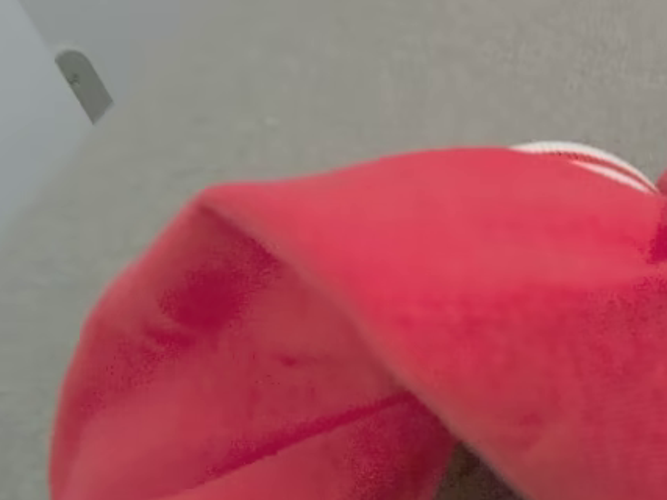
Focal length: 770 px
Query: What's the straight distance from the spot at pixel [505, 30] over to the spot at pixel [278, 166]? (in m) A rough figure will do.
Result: 0.13 m
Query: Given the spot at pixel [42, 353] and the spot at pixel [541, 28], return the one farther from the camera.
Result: The spot at pixel [541, 28]
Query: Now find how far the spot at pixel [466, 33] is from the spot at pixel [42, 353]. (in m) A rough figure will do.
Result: 0.23 m
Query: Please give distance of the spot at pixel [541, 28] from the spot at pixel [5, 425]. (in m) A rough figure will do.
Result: 0.27 m
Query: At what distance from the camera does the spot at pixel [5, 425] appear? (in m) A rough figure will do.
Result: 0.26 m
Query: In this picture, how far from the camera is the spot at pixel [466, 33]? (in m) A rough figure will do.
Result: 0.37 m
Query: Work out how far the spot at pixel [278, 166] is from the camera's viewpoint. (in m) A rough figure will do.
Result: 0.32 m
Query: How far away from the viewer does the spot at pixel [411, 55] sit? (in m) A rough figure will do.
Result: 0.37 m
